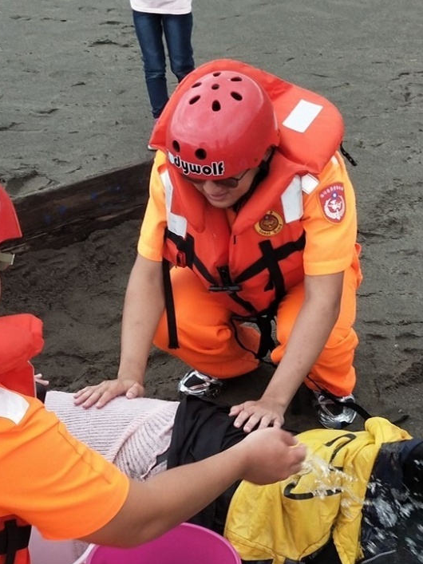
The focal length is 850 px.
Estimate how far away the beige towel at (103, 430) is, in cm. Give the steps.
Opposite edges: (44, 405), (175, 418)
Physical size: about 37.1 cm
Apparent size = sqrt((175 - 44)^2 + (418 - 405)^2) = 132 px
Depth = focal length * physical size / apparent size = 850 * 37.1 / 132 = 238.9 cm
